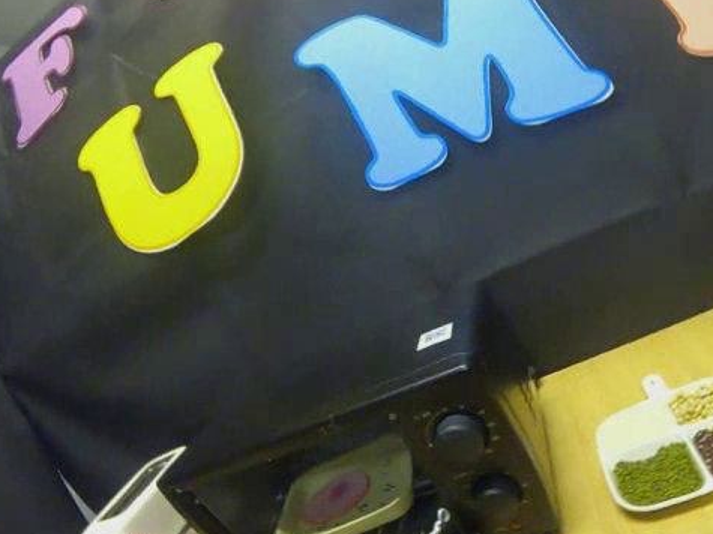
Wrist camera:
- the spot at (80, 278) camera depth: 0.769 metres
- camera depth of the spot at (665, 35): 0.442 metres
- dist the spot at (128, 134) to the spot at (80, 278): 0.290 metres
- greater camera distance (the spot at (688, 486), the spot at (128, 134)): the spot at (128, 134)
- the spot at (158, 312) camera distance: 0.739 metres
